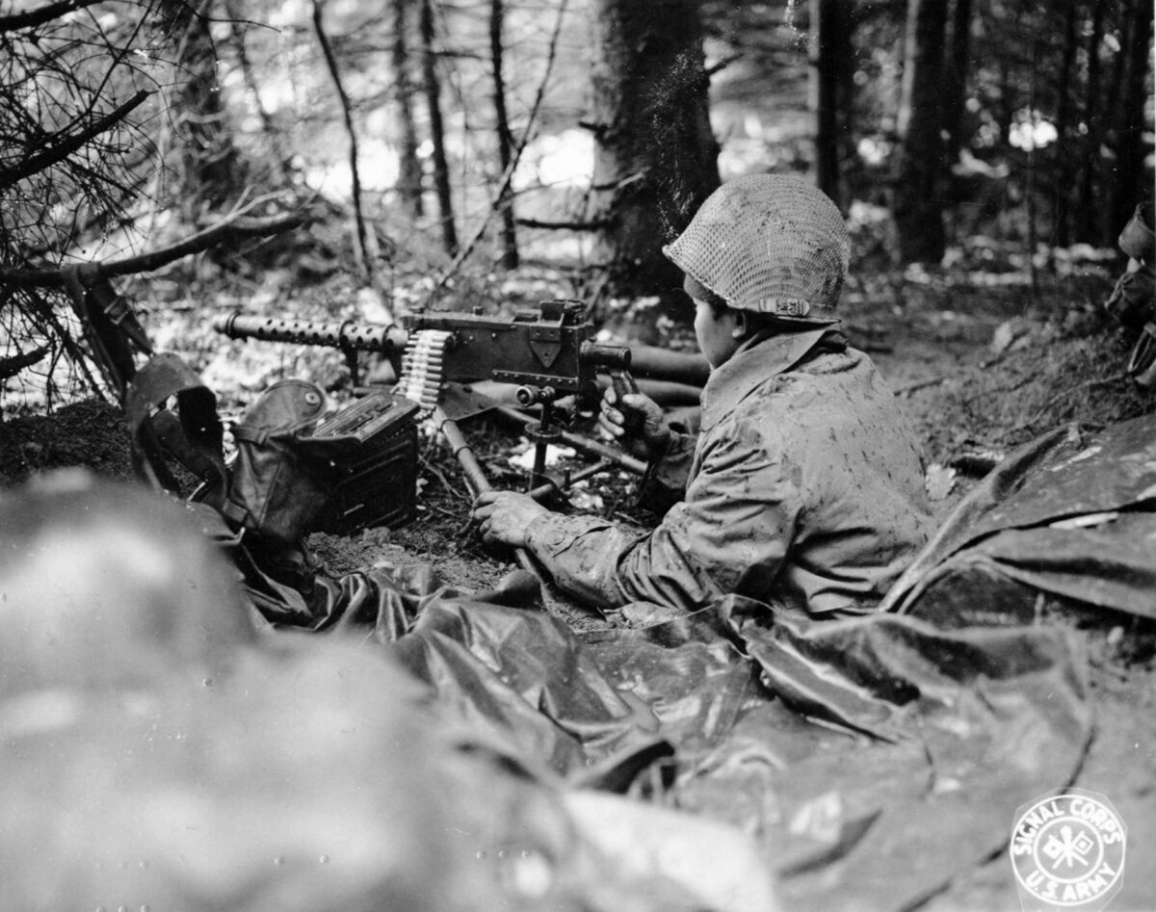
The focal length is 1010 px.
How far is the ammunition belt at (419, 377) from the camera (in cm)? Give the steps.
Endpoints: (439, 330), (421, 413)
True size: about 35.2 cm
Size in the image = sqrt((439 - 421)^2 + (413 - 330)^2) = 85 px
Distance = focal length * true size / size in the image = 1010 * 35.2 / 85 = 418.3 cm
